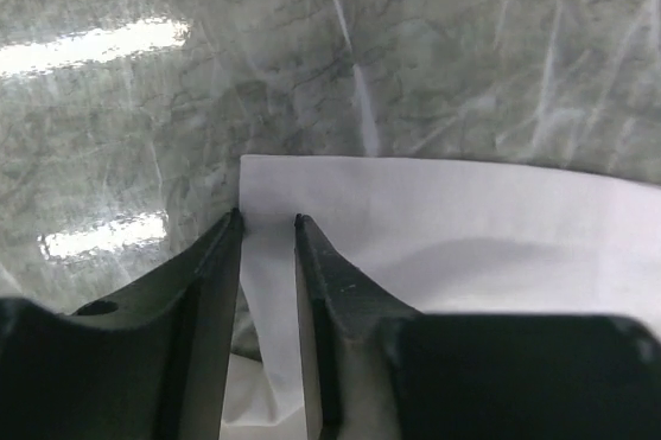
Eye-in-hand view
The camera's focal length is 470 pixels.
From the fingertips, the distance to the white cloth at (451, 235) comes to 6.5 centimetres.
